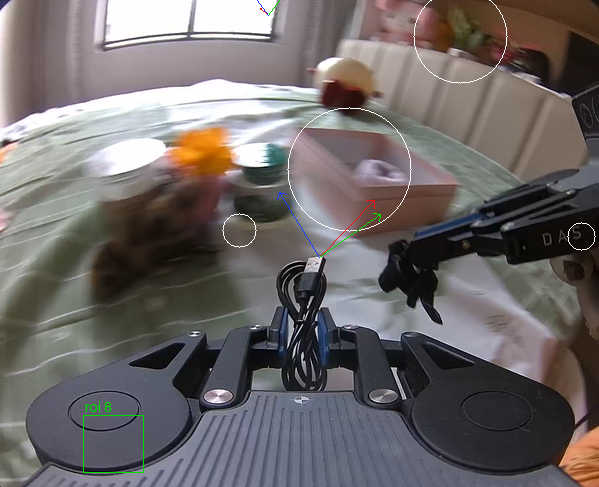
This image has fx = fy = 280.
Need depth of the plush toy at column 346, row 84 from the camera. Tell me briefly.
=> I'd estimate 834 millimetres.
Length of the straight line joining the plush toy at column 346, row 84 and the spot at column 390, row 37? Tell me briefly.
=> Just about 725 millimetres.
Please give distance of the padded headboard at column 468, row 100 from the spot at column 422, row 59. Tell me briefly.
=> Close to 278 millimetres.
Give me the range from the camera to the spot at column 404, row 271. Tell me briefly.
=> 173 millimetres from the camera.
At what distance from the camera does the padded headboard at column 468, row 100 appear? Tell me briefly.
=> Roughly 683 millimetres.
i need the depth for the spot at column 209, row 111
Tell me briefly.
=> It's roughly 678 millimetres from the lens.
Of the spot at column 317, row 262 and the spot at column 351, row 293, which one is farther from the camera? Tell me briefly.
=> That's the spot at column 351, row 293.
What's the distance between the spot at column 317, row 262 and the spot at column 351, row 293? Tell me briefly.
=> That's roughly 99 millimetres.
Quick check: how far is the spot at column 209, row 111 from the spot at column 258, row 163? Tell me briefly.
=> It's about 536 millimetres.
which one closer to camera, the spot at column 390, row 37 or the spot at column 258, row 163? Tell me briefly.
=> The spot at column 258, row 163 sits closer.
